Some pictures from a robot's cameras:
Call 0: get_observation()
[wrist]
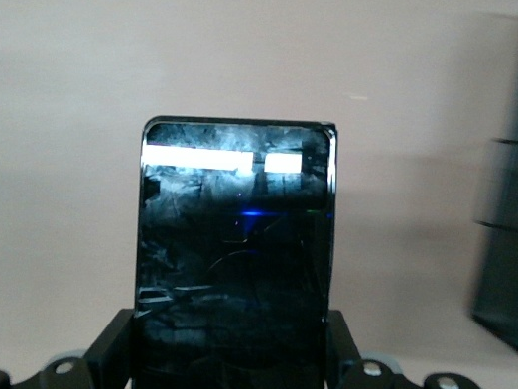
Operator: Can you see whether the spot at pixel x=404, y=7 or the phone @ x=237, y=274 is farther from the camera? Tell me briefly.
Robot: Probably the spot at pixel x=404, y=7.
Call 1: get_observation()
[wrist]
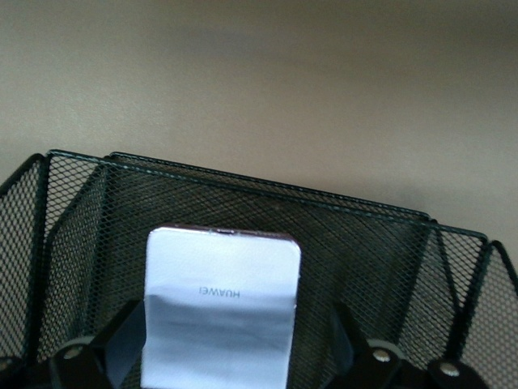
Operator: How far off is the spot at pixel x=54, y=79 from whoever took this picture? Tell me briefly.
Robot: Maybe 22.0 cm.
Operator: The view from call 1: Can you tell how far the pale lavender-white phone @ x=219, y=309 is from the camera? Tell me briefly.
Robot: The depth is 15.0 cm.
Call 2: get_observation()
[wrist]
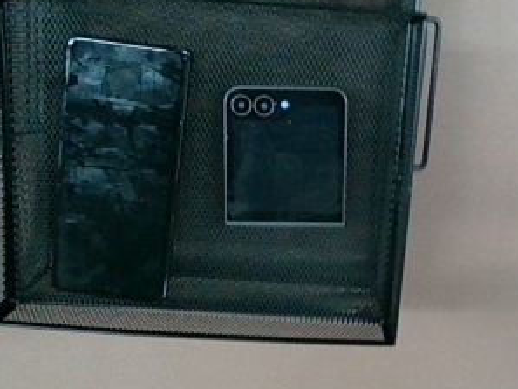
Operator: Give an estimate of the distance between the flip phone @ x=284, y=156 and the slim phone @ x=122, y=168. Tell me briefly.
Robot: Close to 9.7 cm.
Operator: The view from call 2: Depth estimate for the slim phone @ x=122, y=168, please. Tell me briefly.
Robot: Approximately 40.9 cm.
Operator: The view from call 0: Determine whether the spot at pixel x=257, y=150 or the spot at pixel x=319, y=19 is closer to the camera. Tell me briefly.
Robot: Looks like the spot at pixel x=257, y=150.
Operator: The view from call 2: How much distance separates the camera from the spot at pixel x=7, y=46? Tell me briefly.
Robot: The spot at pixel x=7, y=46 sits about 41.7 cm away.
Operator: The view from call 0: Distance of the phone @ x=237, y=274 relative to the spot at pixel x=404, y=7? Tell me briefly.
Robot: ~35.8 cm
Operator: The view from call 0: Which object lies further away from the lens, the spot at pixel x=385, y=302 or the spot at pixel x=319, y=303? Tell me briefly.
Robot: The more distant is the spot at pixel x=385, y=302.
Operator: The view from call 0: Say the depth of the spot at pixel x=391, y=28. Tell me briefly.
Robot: 38.0 cm from the camera.
